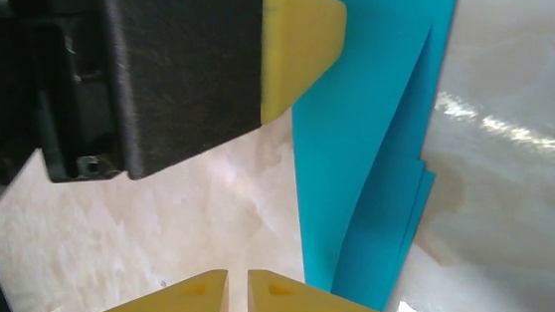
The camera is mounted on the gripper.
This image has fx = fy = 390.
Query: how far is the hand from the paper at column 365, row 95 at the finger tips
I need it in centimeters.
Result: About 6.9 cm from the paper at column 365, row 95.
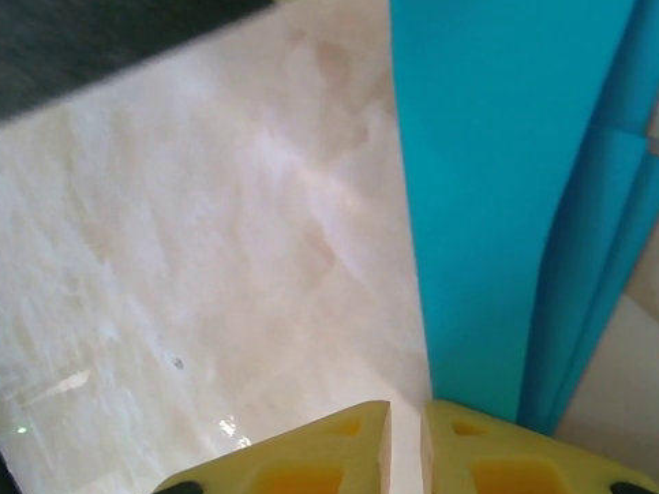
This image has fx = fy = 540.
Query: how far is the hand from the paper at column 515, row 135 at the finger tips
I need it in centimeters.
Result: About 5.3 cm from the paper at column 515, row 135.
